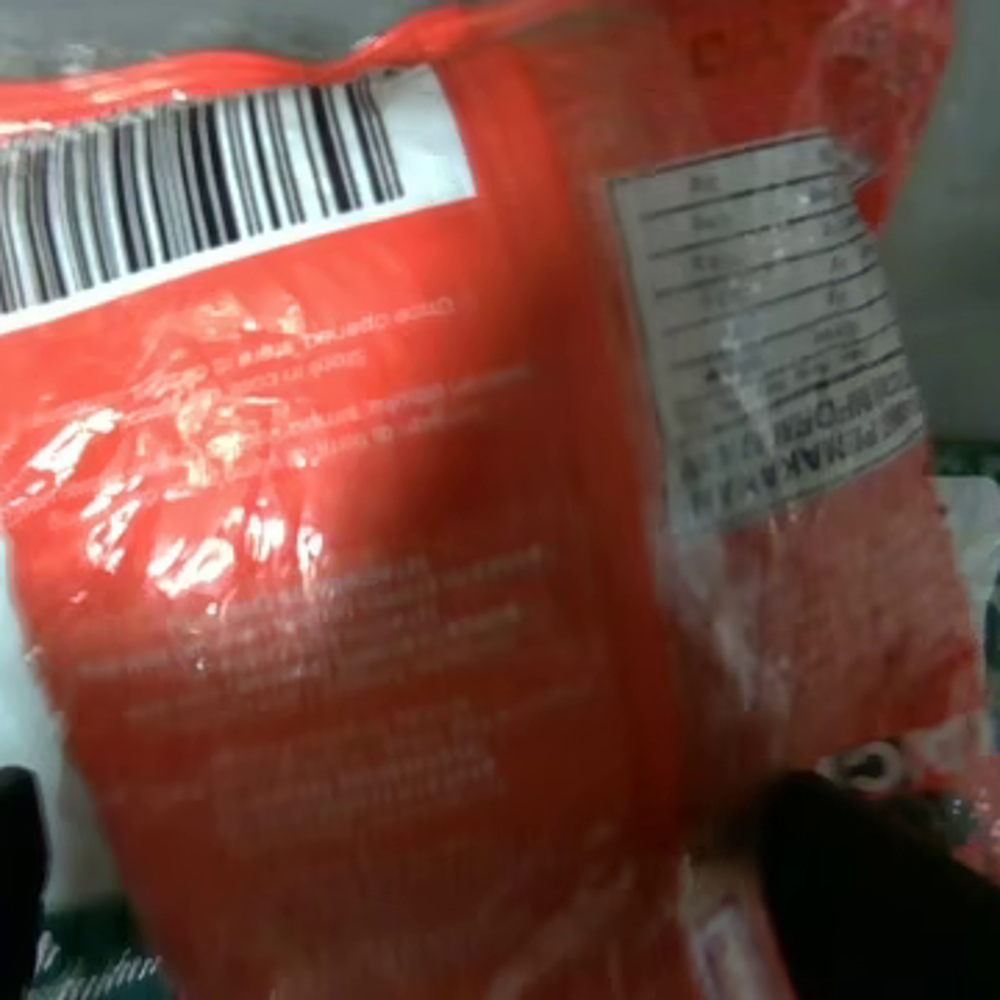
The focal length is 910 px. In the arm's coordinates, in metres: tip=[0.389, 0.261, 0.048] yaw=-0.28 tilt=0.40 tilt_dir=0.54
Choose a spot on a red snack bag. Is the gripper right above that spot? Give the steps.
Red snack bag: pixel (409, 320)
Where the gripper would land: (386, 819)
Error right in the image ~ -0.002 m
Error up in the image ~ 0.051 m
Image right, in the arm's axes = (cos(yaw), sin(yaw)) = (cos(-0.28), sin(-0.28)) = (0.961, -0.276)
Image up, in the arm's axes = (-sin(yaw), cos(yaw)) = (0.276, 0.961)
Move = error right * image right + error up * image up = -0.002 * (0.961, -0.276) + 0.051 * (0.276, 0.961) = (0.012, 0.050) m
Goal = tip + move = (0.389, 0.261) + (0.012, 0.050) = (0.401, 0.311) m
Length of the move = sqrt(0.012**2 + 0.050**2) = 0.051 m
Lined up (within 0.02 m)? 0.051 >= 0.02, so no
